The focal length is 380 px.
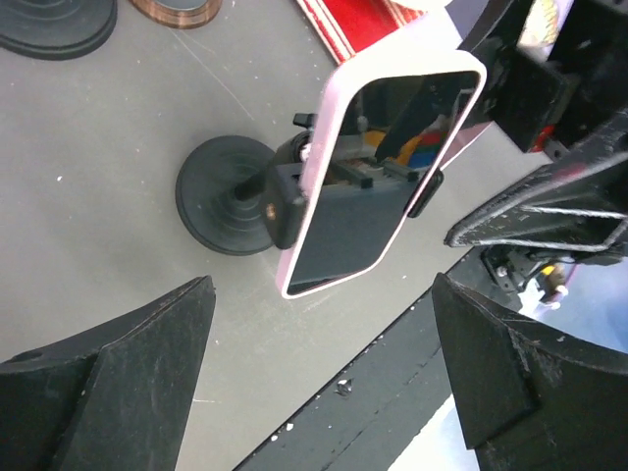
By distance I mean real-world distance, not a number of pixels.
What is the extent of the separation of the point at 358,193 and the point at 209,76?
0.845 feet

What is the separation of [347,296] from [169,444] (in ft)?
1.013

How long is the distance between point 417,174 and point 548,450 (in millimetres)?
140

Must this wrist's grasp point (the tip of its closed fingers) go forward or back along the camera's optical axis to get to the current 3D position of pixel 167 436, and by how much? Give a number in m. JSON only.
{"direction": "back", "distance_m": 0.044}

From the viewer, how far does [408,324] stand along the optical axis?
43.5 cm

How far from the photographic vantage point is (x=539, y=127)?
0.220 m

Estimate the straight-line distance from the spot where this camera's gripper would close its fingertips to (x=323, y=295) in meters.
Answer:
0.248

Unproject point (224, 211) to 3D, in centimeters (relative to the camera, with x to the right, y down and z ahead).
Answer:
(-8.5, -2.2, 34.4)

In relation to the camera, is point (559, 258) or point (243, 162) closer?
point (243, 162)

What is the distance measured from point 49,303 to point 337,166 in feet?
0.861

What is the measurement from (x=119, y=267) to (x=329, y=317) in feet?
0.659

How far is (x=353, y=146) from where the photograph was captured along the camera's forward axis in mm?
155

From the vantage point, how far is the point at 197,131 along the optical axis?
35.4 centimetres

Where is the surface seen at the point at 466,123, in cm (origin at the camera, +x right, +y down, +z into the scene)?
(9.8, -7.5, 25.4)

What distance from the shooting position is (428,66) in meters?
0.141

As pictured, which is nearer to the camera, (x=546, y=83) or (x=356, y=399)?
(x=546, y=83)

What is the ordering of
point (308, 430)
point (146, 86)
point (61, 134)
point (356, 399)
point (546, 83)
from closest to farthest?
1. point (546, 83)
2. point (61, 134)
3. point (146, 86)
4. point (308, 430)
5. point (356, 399)

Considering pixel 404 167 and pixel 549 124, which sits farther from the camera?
pixel 549 124

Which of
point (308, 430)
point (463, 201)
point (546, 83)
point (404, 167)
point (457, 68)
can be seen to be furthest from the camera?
point (463, 201)

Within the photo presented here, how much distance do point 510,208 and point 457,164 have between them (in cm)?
34.9

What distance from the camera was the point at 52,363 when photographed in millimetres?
66

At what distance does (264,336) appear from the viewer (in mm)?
362

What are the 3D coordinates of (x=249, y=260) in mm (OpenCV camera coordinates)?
(-65, 23, 363)

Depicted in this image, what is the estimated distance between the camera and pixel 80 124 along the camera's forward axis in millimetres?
311

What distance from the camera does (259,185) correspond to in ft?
1.084

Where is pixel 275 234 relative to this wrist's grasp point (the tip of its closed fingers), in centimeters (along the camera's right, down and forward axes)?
(-2.2, -2.0, 3.2)

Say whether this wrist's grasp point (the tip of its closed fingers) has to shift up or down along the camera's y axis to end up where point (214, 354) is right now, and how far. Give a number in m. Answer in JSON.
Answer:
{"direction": "down", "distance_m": 0.086}
